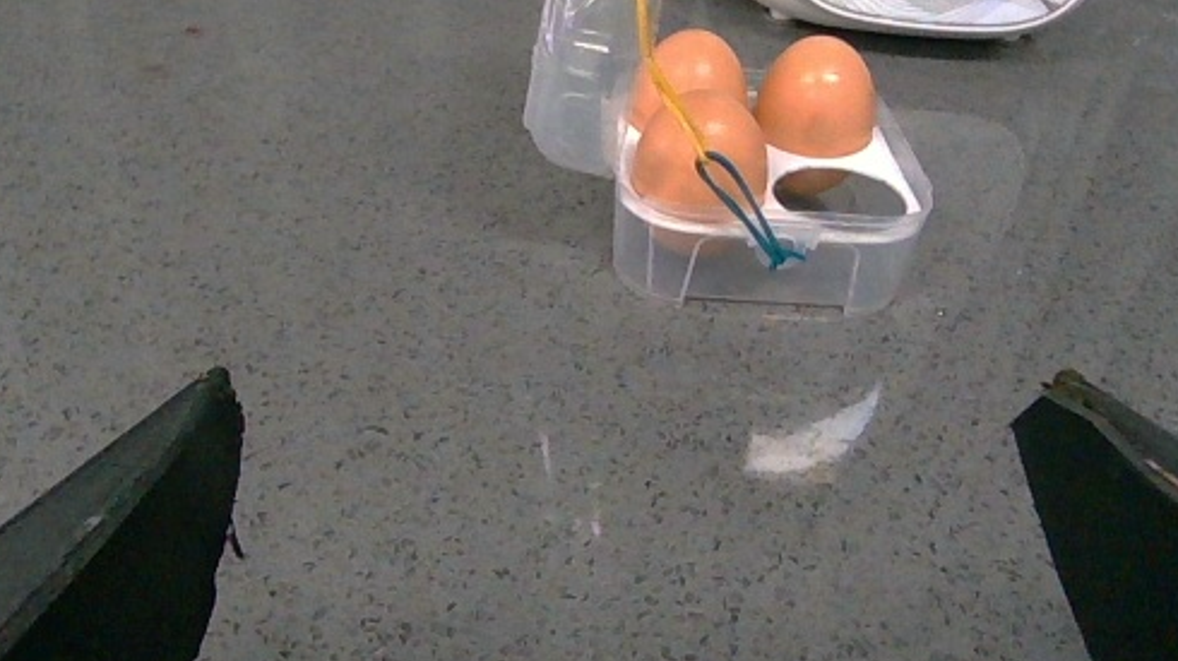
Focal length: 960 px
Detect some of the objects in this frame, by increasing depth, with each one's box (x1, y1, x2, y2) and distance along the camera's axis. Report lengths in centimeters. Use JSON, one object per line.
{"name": "clear plastic egg container", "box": [613, 99, 933, 315], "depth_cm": 29.0}
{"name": "brown egg", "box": [630, 91, 767, 216], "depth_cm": 29.4}
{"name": "brown egg", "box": [755, 36, 875, 159], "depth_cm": 32.8}
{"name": "brown egg", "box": [627, 29, 748, 130], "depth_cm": 33.2}

